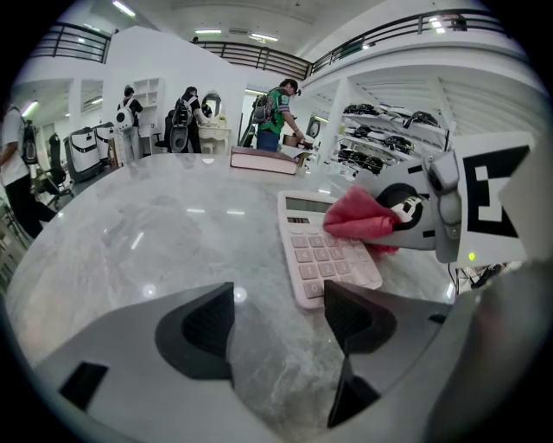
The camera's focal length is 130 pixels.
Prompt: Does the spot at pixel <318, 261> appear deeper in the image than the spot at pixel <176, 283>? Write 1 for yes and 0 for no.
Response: 1

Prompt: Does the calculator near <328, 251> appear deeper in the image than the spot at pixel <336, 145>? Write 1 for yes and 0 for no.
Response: 0

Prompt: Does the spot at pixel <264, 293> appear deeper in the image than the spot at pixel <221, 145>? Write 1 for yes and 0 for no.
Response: 0

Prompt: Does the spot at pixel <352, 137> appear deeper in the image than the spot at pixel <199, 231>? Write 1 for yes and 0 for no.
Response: 1

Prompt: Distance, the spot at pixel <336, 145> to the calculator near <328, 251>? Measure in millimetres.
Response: Roughly 2904 mm

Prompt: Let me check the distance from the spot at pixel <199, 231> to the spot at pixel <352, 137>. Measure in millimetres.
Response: Roughly 2556 mm

